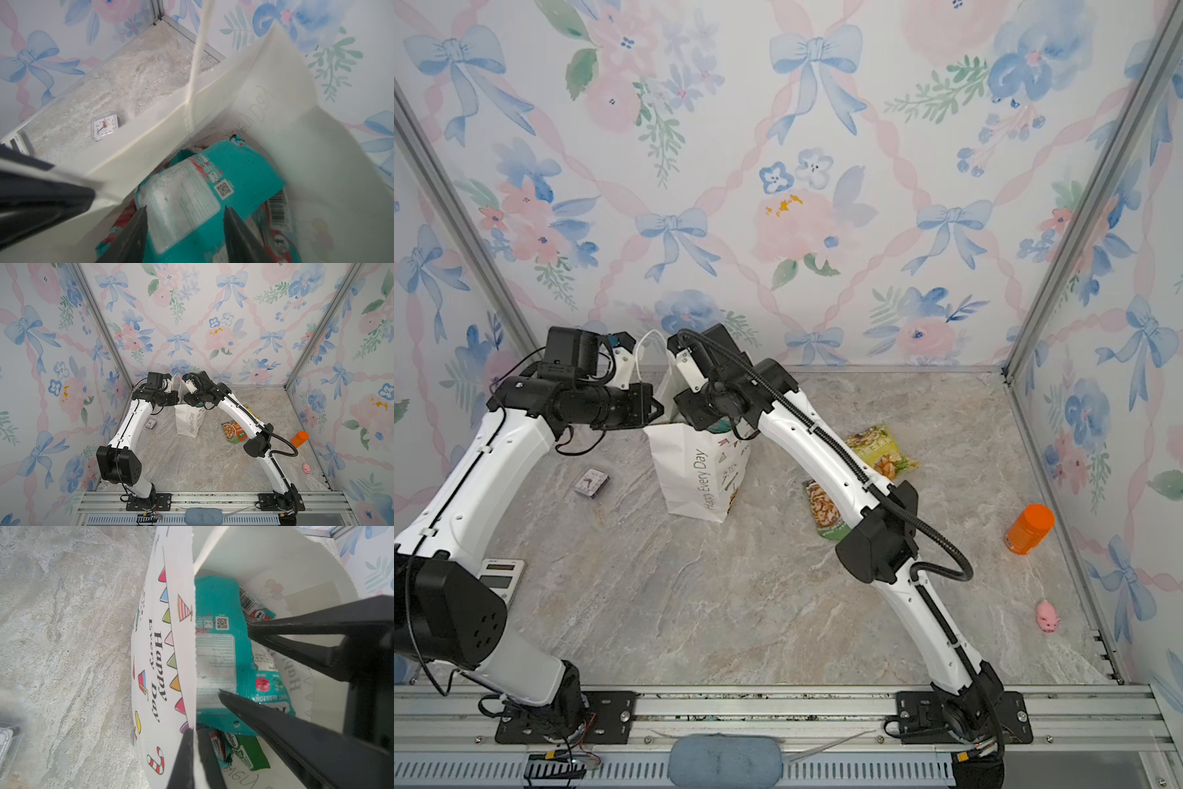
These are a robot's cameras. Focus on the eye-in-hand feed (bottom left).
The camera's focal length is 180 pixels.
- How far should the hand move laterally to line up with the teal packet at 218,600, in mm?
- Laterally, the teal packet at 218,600 lies away from the gripper tips by 21mm right.
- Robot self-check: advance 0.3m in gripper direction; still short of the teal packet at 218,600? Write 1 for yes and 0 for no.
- 0
